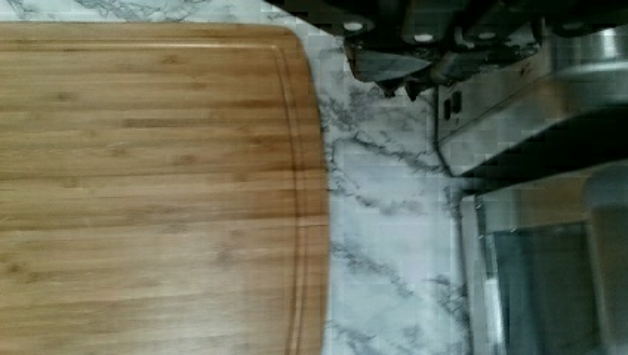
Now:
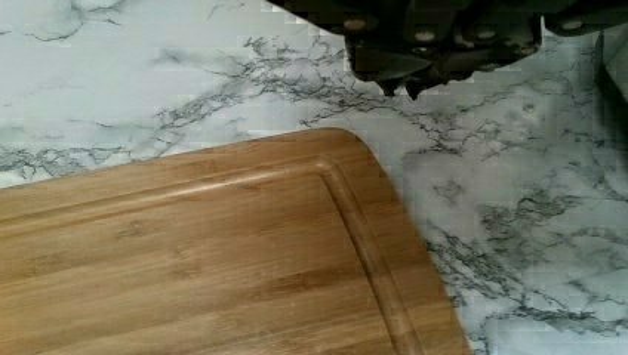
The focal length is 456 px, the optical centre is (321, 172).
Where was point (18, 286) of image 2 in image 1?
[111, 75]
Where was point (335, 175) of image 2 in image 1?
[280, 54]
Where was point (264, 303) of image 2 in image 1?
[234, 109]
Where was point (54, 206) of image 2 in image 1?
[128, 37]
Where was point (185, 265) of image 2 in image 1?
[197, 83]
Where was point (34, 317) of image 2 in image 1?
[120, 92]
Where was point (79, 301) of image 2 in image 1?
[143, 89]
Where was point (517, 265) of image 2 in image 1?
[359, 118]
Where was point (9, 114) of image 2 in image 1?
out of view
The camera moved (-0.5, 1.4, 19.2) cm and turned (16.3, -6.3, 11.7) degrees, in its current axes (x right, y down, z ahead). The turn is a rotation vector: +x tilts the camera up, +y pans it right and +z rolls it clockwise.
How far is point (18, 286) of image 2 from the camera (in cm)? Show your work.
In image 1: (111, 75)
Lens distortion: small
Without the rotation = (111, 75) rotated by (-16.3, 6.3, -11.7) degrees = (169, 244)
Disparity in x = 169 − 18 = 151 px
Pixels from centre = 169 − 321 = -152 px
Depth = (focal length × move right − pixels from centre × move ahead) / disparity = (456 × (-0.5) − (-152) × 19.2) / 151 = (-228 − (-2918.4)) / 151 = 2690.4 / 151 = 17.8 cm
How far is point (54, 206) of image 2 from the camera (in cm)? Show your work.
In image 1: (128, 37)
Lens distortion: small
Without the rotation = (128, 37) rotated by (-16.3, 6.3, -11.7) degrees = (181, 206)
Disparity in x = 181 − 54 = 127 px
Pixels from centre = 181 − 321 = -140 px
Depth = (focal length × move right − pixels from centre × move ahead) / disparity = (456 × (-0.5) − (-140) × 19.2) / 127 = (-228 − (-2688)) / 127 = 2460 / 127 = 19.4 cm
